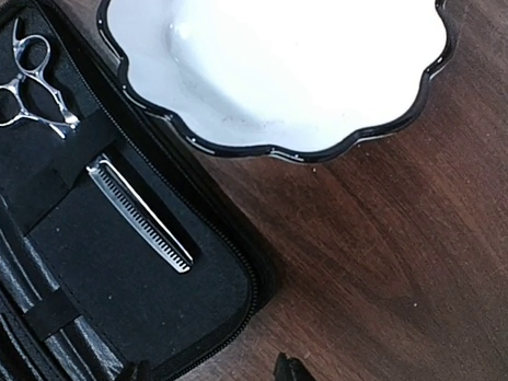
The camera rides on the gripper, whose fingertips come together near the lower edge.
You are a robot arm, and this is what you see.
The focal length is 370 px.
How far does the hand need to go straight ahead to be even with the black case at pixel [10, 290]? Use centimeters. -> 7.2 cm or so.
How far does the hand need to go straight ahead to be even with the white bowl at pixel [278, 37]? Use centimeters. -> 10.8 cm or so.
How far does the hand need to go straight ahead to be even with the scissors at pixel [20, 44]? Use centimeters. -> 13.2 cm or so.
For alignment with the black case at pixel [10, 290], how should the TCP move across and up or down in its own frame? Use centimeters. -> Shift 10.7 cm to the left and 3.7 cm down.
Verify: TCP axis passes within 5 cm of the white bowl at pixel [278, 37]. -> No
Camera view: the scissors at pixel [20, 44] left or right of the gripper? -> Going by the photo, left.
